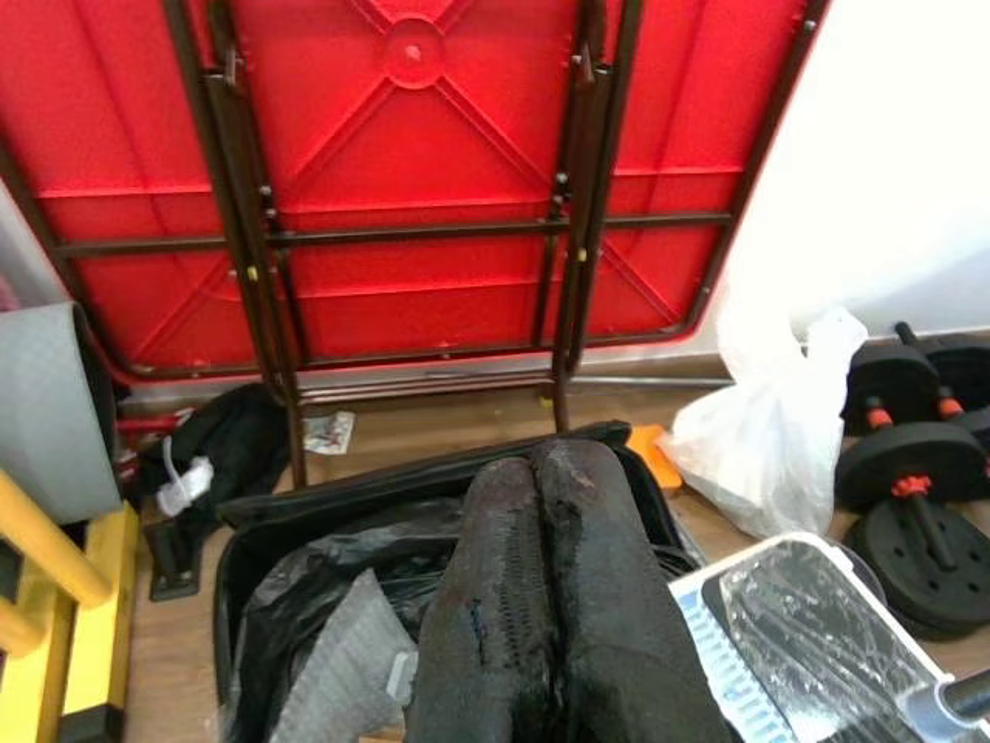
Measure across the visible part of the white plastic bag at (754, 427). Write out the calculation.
True size ≈ 33.4 cm
Edge pixels: (736, 525), (777, 312)
Apparent size = √((777 − 736)² + (525 − 312)²) = 217 px
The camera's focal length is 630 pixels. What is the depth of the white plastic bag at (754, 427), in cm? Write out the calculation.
Distance = focal length × true size ÷ apparent size = 630 × 33.4 ÷ 217 = 97.0 cm
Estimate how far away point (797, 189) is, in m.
0.93
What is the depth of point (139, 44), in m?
0.58
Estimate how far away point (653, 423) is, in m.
1.11
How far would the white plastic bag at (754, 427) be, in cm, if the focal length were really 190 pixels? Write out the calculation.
Distance = focal length × true size ÷ apparent size = 190 × 33.4 ÷ 217 = 29.2 cm
